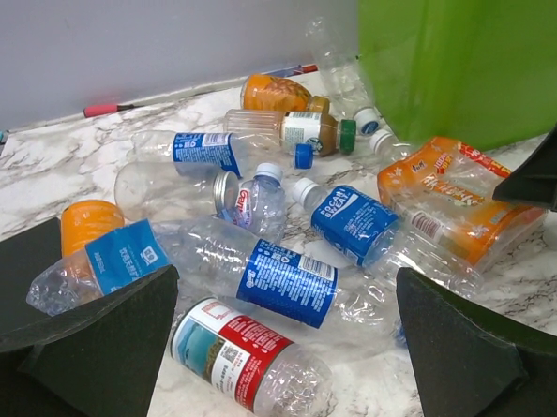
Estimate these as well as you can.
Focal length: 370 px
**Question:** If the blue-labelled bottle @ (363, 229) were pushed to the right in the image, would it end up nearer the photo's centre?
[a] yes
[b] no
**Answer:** b

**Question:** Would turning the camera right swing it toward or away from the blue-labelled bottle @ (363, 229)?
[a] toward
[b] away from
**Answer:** a

